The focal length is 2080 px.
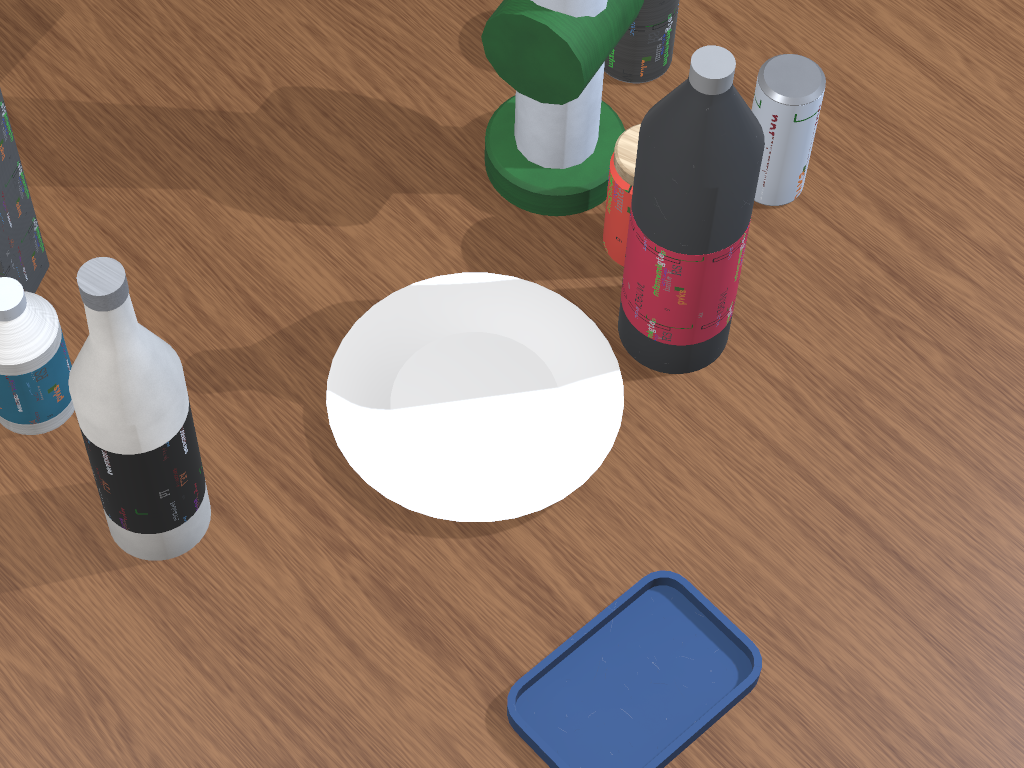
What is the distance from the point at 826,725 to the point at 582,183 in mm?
486

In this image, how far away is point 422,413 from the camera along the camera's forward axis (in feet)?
5.22

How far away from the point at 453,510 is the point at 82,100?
20.34 inches

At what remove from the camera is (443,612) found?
150.4 cm

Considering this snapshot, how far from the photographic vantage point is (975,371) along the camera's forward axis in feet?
5.34

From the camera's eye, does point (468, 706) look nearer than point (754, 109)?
Yes

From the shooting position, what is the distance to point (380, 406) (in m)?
1.59

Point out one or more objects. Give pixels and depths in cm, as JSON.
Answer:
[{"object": "plate", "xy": [475, 397], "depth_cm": 160.1}, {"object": "bottle", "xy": [136, 423], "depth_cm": 136.7}]

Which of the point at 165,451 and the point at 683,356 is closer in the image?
the point at 165,451

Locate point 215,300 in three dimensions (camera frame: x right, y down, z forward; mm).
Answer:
(-236, -66, 1651)

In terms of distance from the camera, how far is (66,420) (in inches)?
62.43

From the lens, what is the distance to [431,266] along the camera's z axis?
5.490ft

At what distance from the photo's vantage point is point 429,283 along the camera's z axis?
1.64 meters

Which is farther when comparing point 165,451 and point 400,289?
point 400,289

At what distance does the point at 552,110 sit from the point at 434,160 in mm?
146

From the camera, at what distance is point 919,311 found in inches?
65.32

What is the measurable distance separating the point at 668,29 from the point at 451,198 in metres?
0.23

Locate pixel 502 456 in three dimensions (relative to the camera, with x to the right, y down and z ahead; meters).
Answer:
(-0.007, 0.055, 1.572)
